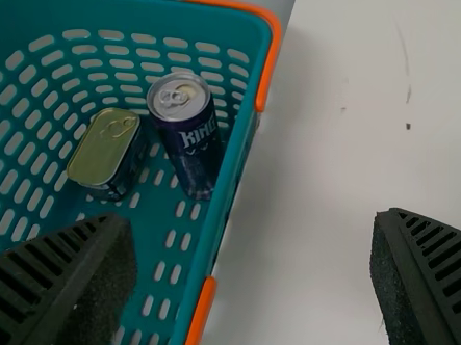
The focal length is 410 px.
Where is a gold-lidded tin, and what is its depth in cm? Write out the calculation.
Position in the image: (106, 160)
Edges: (90, 191), (133, 113)
Size in pixels = √((133 - 90)² + (191 - 113)²) = 89 px
Actual size ≈ 10.3 cm
Distance = focal length × actual size / size in pixels = 410 × 10.3 / 89 = 47.4 cm
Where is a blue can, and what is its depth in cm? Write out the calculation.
Position in the image: (180, 102)
Edges: (163, 143), (218, 128)
Size in pixels = √((218 - 163)² + (143 - 128)²) = 57 px
Actual size ≈ 5.1 cm
Distance = focal length × actual size / size in pixels = 410 × 5.1 / 57 = 36.7 cm
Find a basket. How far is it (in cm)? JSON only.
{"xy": [46, 53], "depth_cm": 40.8}
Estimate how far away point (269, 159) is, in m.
0.338
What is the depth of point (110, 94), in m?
0.479
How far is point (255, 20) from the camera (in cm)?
34.5
